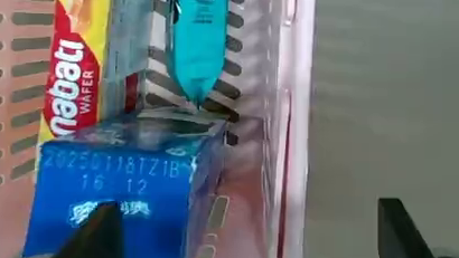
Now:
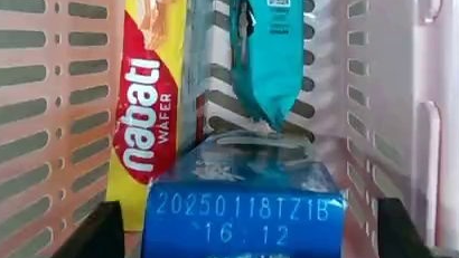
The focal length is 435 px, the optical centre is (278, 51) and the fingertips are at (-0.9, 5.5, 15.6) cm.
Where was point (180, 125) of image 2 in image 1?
[103, 99]
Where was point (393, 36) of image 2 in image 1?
[276, 32]
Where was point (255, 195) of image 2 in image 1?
[123, 154]
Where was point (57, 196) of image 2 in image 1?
out of view
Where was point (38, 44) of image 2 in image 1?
out of view
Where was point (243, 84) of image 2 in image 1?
[171, 66]
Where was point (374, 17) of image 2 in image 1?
[273, 14]
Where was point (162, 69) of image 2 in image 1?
[86, 50]
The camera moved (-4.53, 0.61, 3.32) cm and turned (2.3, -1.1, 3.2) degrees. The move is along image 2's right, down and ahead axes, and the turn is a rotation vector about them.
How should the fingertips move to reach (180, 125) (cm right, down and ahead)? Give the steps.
Match in image 1: (103, 99)
Lens distortion: small
With the camera's turn undone = (103, 99) rotated by (-2.3, 1.1, -3.2) degrees = (115, 126)
Shift in x = 115 - 180 = -65 px
Pixels from centre = 115 - 278 = -163 px
Depth = (focal length * move right - pixels from centre * move ahead) / shift = (435 * (-4.53) - (-163) * 3.32) / (-65) = (-1970.55 - (-541.16)) / (-65) = -1429.39 / (-65) = 22.0 cm
Right of the camera = (x - centre x) * depth / focal length = (180 - 278) * 22.0 / 435 = -5.0 cm
Down from the camera = (y - centre y) * depth / focal length = (125 - 51) * 22.0 / 435 = 3.7 cm
From the fingertips = (right, down, depth) - fingertips = (-5.0, 3.7, 22.0) - (-0.9, 5.5, 15.6) = (-4.1, -1.8, 6.4) cm
Would closing now pinch that exact spot? no
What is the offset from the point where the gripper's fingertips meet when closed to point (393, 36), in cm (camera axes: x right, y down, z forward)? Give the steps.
Match in image 1: (276, 32)
Lens distortion: small
With the camera's turn undone = (276, 32) rotated by (-2.3, 1.1, -3.2) degrees = (284, 49)
Shift in x = 284 - 393 = -109 px
Pixels from centre = 284 - 278 = 6 px
Depth = (focal length * move right - pixels from centre * move ahead) / shift = (435 * (-4.53) - 6 * 3.32) / (-109) = (-1970.55 - 19.92) / (-109) = -1990.47 / (-109) = 18.3 cm
Right of the camera = (x - centre x) * depth / focal length = (393 - 278) * 18.3 / 435 = 4.8 cm
Down from the camera = (y - centre y) * depth / focal length = (36 - 51) * 18.3 / 435 = -0.6 cm
From the fingertips = (right, down, depth) - fingertips = (4.8, -0.6, 18.3) - (-0.9, 5.5, 15.6) = (5.7, -6.1, 2.7) cm
Would closing now pinch that exact spot? no
